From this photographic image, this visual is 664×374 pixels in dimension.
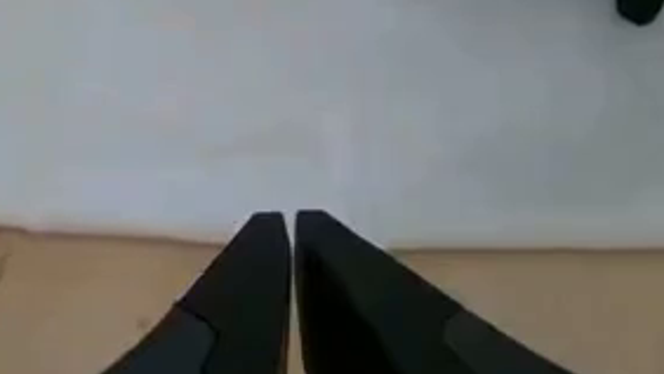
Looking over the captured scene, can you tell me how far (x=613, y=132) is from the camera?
10.89 inches

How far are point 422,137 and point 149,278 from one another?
110 mm

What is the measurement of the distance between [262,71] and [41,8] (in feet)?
0.34

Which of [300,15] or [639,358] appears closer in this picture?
[639,358]

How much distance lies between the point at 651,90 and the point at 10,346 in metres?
0.24

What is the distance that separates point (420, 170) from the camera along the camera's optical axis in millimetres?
275

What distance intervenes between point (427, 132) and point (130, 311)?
4.84 inches

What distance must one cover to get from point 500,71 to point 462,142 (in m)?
0.03

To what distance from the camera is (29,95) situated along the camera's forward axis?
0.30 meters

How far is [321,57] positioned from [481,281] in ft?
0.33

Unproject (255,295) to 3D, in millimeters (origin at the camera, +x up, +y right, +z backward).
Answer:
(-11, -8, -77)

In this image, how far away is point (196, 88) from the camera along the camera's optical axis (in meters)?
0.29

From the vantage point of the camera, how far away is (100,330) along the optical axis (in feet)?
0.87

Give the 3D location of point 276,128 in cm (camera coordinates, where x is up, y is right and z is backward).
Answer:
(2.2, -2.1, -28.4)

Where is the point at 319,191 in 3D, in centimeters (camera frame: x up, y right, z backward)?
(-0.1, -0.6, -27.5)

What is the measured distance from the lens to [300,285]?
92 millimetres

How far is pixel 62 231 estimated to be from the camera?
27.7cm

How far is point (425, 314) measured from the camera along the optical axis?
0.250 feet

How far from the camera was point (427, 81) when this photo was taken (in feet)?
0.94
